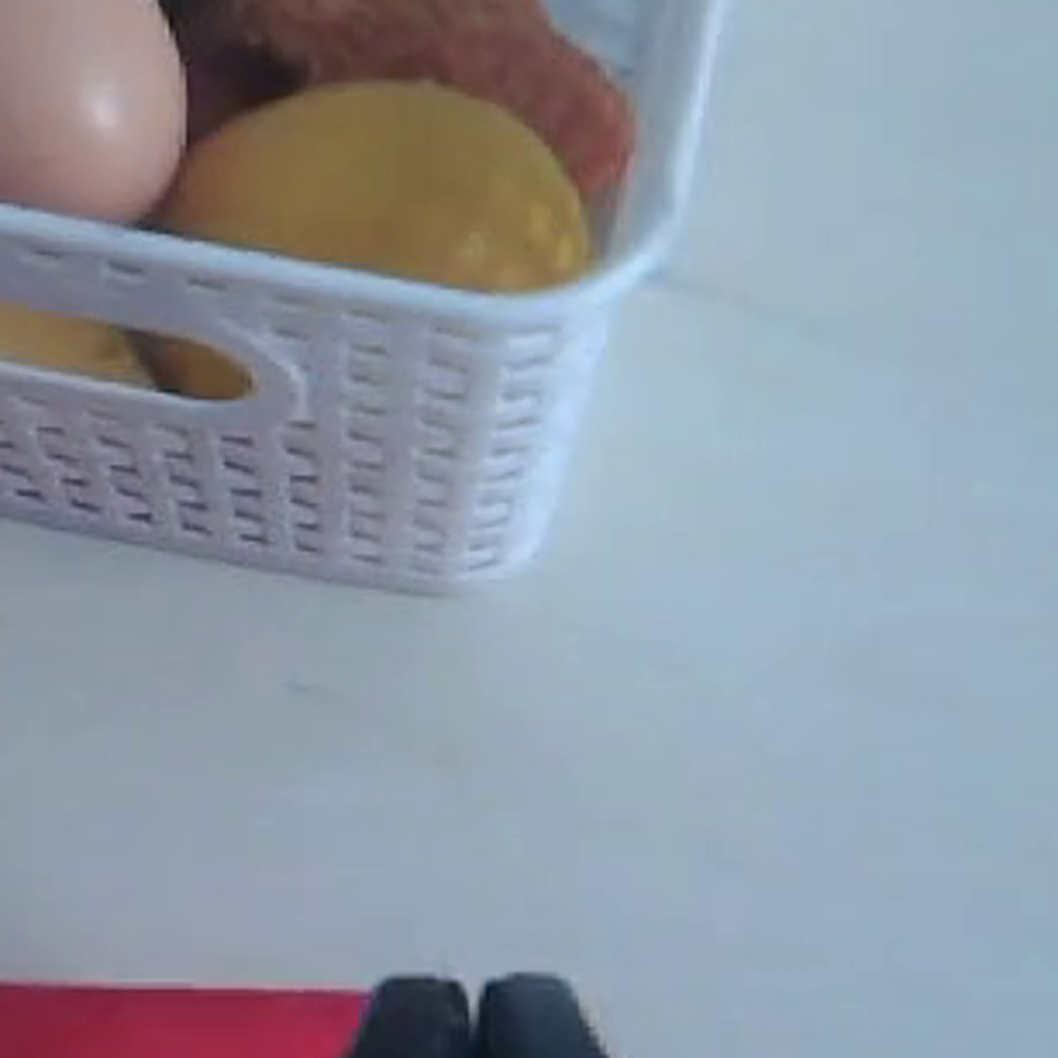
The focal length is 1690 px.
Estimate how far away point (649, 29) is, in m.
0.303
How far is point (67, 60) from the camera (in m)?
0.220
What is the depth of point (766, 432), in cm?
27.7
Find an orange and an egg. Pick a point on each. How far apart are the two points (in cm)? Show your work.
Orange: pixel (380, 187), depth ≈ 22.8 cm
Egg: pixel (1, 32), depth ≈ 21.7 cm
Gap in the image plane ≈ 5.0 cm
Depth gap = 22.8 − 21.7 = 1.1 cm
Distance = √(gap in the image plane² + depth gap²) = √(5.0² + 1.1²) = 5.1 cm
